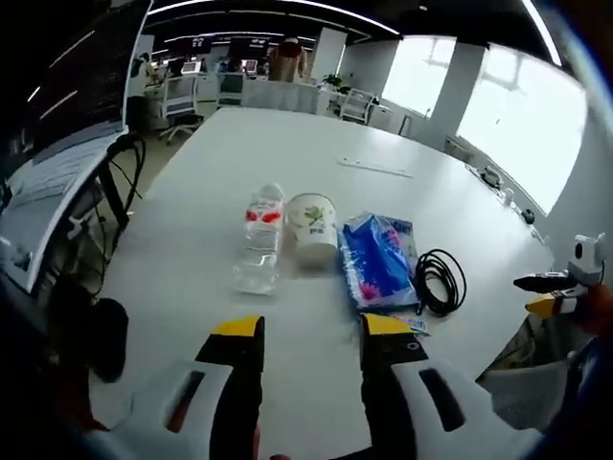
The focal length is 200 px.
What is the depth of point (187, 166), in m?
0.383
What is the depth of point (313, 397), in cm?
14.7
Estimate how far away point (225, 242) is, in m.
0.263
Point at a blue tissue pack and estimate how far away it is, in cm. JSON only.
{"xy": [377, 243], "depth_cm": 26.5}
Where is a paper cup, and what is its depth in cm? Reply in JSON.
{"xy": [311, 211], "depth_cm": 25.7}
